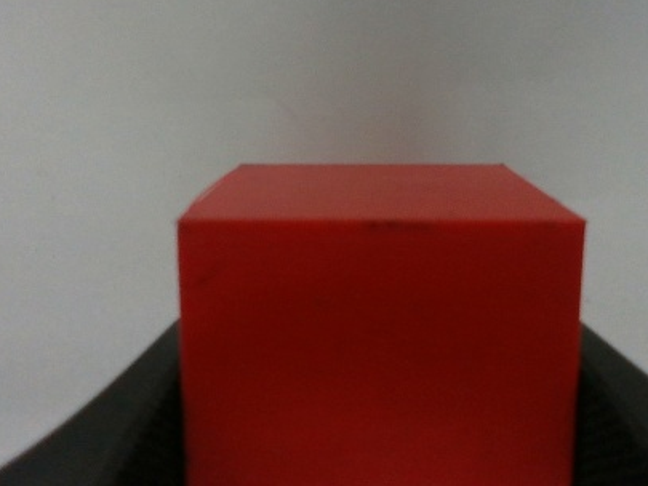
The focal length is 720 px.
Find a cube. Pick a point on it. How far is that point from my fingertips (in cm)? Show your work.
Where the fingertips would meet: at (378, 398), depth ≈ 11.9 cm
Cube: at (378, 330), depth ≈ 9.1 cm
Forward = object depth - fingertip depth = 9.1 - 11.9 = -2.8 cm
Right of the fingertips ≈ -0.2 cm
Down from the fingertips ≈ -1.6 cm
Straight-line distance = √(forward² + right² + down²) = √((-2.8)² + (-0.2)² + (-1.6)²) = 3.2 cm
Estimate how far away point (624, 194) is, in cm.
17.1
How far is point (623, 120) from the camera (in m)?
0.17
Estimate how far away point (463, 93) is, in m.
0.17
